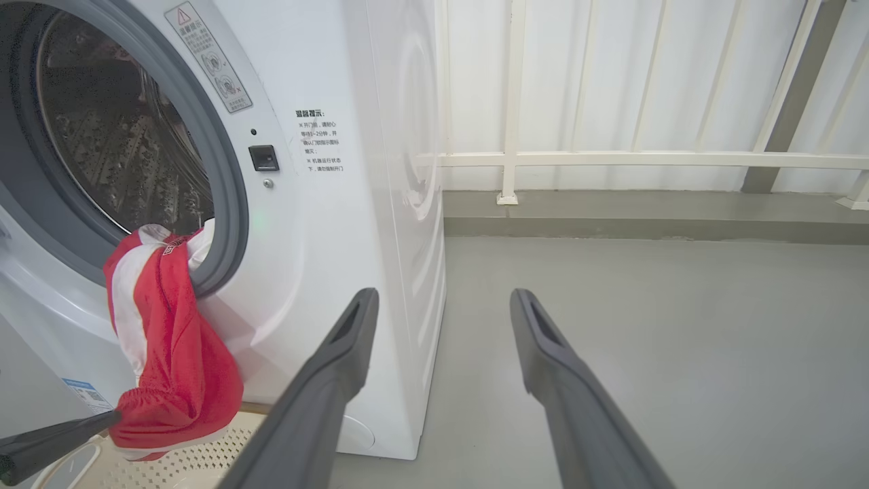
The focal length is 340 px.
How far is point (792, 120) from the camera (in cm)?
96.6
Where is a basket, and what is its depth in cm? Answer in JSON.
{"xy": [196, 462], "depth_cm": 47.7}
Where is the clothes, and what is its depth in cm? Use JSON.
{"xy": [177, 367], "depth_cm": 32.4}
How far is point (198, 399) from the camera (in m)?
0.328
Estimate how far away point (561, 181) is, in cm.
118.1
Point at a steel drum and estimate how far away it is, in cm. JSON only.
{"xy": [123, 136], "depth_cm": 55.8}
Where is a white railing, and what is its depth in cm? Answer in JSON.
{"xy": [645, 159], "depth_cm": 103.2}
